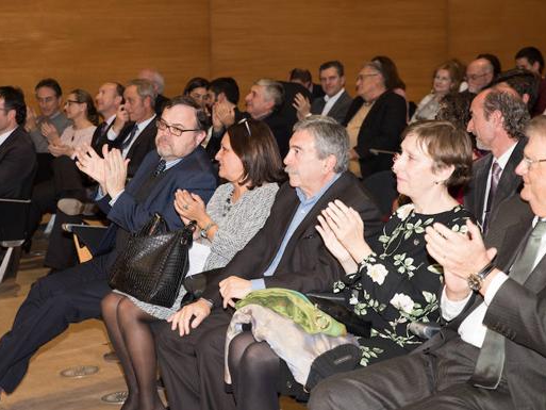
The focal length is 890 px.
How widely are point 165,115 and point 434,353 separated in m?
2.04

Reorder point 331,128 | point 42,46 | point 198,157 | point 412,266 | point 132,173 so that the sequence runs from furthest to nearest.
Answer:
1. point 42,46
2. point 132,173
3. point 198,157
4. point 331,128
5. point 412,266

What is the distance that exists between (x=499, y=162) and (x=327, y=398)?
1656 mm

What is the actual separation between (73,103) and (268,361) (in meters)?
4.92

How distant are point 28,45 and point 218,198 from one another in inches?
230

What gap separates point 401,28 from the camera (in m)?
10.9

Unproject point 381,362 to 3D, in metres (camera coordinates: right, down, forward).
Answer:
(0.34, 0.50, 2.81)

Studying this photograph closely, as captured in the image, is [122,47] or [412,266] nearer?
[412,266]

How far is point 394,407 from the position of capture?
2.69m

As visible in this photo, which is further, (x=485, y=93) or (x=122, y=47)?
(x=122, y=47)

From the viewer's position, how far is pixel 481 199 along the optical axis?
152 inches

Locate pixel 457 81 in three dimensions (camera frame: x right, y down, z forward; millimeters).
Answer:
(1600, -1073, 7735)

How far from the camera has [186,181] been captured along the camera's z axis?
4.16 m

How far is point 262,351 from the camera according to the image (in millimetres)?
3076

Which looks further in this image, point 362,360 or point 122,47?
point 122,47

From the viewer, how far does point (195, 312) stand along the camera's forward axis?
3.55 meters

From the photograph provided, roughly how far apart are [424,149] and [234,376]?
105cm

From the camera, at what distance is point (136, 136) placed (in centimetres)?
618

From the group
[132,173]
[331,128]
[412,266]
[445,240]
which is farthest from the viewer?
[132,173]

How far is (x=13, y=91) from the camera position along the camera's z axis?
20.6ft

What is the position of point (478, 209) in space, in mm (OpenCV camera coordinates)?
(889, 18, 3855)

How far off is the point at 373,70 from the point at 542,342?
205 inches

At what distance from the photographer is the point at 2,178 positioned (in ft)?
19.7
